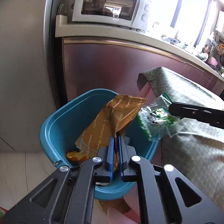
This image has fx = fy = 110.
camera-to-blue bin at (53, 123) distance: 17.7 centimetres
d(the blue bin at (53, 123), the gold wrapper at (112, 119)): 12.0 centimetres
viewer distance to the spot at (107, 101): 26.0 centimetres
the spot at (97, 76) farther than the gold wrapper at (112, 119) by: 31.3 centimetres
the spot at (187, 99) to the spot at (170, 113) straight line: 12.8 centimetres
